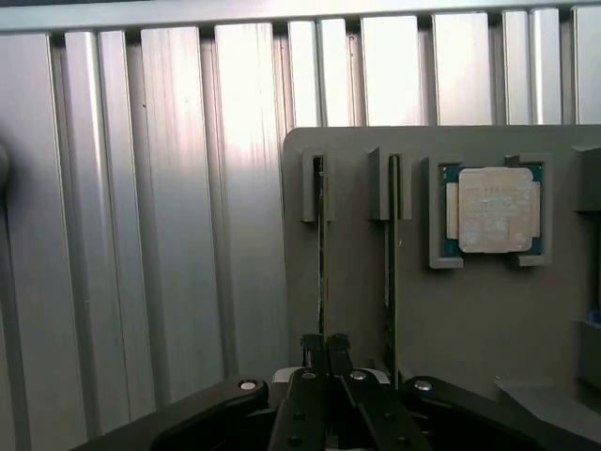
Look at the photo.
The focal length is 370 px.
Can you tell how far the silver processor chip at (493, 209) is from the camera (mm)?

That's 186 mm.

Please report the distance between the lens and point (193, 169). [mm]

I'd estimate 202 mm.

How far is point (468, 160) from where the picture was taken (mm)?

The camera is 197 mm from point (468, 160).

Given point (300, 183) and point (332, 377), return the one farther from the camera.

Point (300, 183) is deeper.

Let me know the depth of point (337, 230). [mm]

Looks like 198 mm.

